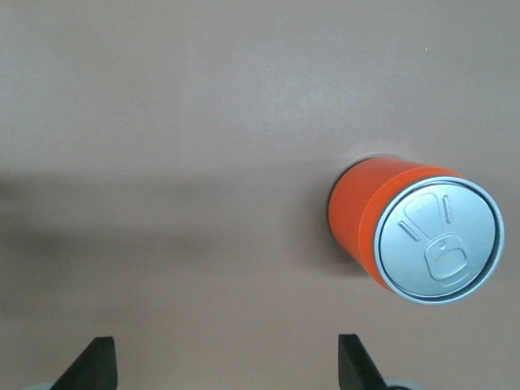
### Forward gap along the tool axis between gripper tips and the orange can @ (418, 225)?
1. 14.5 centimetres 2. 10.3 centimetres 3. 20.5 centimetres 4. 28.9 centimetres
4. 28.9 centimetres

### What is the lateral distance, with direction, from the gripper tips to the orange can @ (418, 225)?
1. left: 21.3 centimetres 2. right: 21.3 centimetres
2. right: 21.3 centimetres

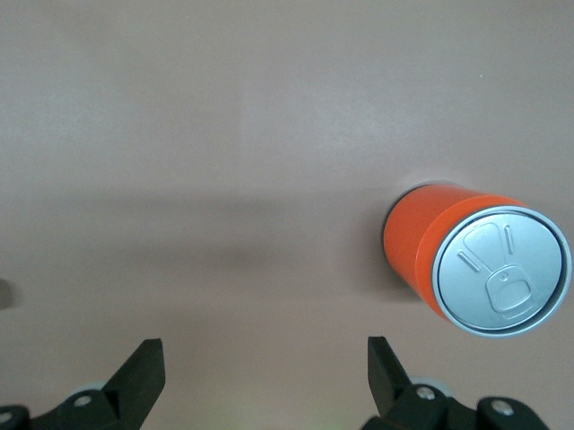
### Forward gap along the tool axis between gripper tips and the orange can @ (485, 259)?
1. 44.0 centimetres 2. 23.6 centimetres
2. 23.6 centimetres

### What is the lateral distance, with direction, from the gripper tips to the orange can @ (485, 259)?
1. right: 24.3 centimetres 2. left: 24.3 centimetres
1. right: 24.3 centimetres

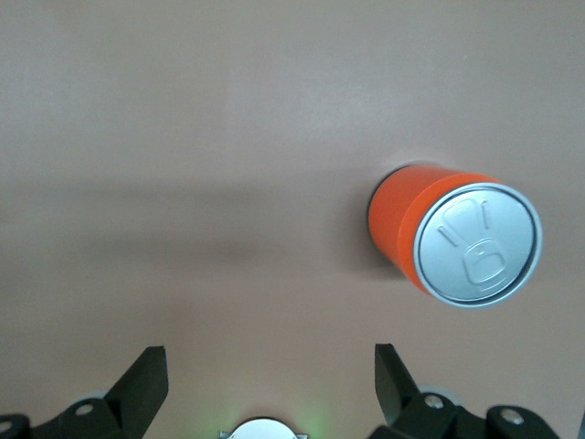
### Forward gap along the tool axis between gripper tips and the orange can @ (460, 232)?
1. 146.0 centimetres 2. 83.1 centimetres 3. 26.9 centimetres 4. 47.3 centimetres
3. 26.9 centimetres

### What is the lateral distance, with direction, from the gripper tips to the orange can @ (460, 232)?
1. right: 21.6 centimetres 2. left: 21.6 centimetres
1. right: 21.6 centimetres

